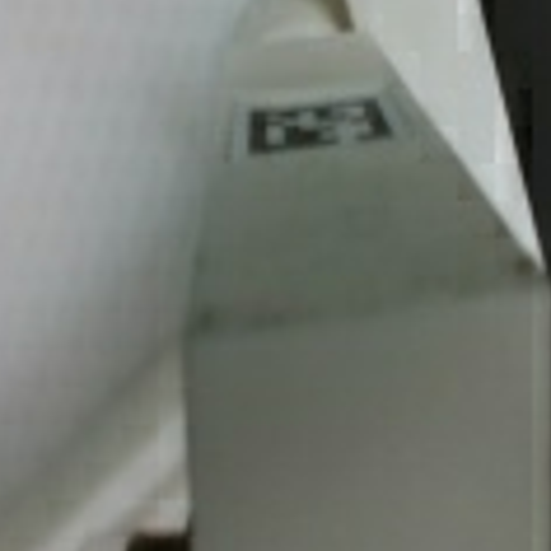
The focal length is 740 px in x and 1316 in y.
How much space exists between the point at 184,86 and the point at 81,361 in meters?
0.05

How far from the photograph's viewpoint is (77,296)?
20.3 cm

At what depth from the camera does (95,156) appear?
0.640 feet

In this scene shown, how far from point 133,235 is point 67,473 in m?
0.04

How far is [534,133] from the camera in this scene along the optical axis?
0.20 meters

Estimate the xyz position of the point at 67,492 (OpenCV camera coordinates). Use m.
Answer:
(-0.054, 0.032, 0.200)

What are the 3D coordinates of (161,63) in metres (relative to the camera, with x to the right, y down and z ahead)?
(-0.030, -0.031, 0.191)

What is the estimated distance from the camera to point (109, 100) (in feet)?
0.63

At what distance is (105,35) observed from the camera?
18.8cm

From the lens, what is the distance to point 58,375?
20.7 centimetres

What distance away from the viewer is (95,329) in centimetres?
20.5

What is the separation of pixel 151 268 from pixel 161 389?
0.061ft

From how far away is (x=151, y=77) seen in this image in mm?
191

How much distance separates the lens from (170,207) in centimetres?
19.9

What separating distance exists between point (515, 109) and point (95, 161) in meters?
0.12

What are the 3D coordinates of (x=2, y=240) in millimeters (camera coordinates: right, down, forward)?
(-71, -5, 198)
